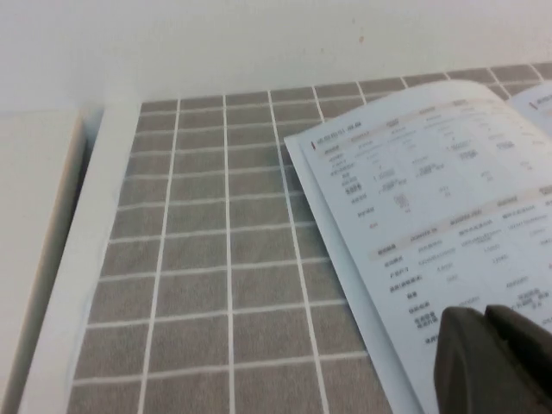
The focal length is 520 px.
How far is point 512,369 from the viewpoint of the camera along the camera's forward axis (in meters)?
0.083

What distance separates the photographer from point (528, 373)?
0.084 meters

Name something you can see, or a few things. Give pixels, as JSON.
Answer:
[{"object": "white ledge", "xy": [96, 250]}]

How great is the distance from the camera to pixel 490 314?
105 millimetres

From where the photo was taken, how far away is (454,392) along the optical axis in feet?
0.323

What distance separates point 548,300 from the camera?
0.282 meters

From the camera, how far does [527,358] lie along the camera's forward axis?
89 mm

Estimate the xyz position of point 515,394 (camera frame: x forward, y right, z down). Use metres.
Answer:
(0.076, 0.035, 0.026)

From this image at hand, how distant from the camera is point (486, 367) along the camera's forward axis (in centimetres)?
8.4

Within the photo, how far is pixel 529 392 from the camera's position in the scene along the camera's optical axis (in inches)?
3.02

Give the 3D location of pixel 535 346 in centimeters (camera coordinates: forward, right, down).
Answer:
(9.1, 4.5, 2.3)
